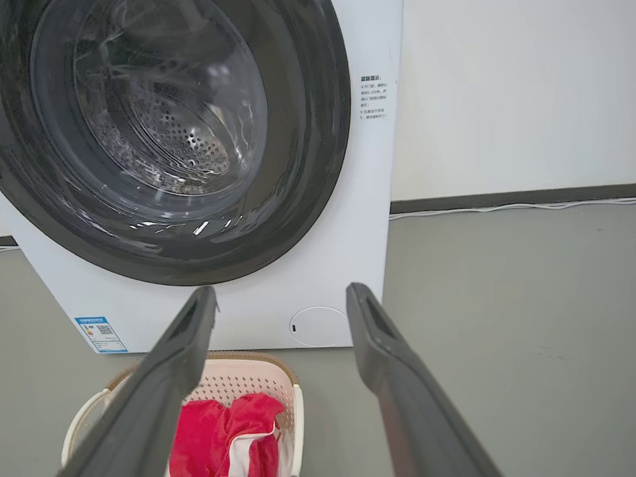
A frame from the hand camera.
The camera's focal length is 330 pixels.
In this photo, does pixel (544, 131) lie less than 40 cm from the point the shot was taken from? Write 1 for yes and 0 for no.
0

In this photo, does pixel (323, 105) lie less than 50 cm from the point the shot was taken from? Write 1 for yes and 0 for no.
1

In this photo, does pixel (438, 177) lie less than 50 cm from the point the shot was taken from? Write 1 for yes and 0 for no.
0

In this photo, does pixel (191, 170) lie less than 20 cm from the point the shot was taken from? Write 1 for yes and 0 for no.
0

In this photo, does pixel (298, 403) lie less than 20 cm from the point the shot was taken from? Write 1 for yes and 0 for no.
0

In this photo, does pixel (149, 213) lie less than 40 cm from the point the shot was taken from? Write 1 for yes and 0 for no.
0

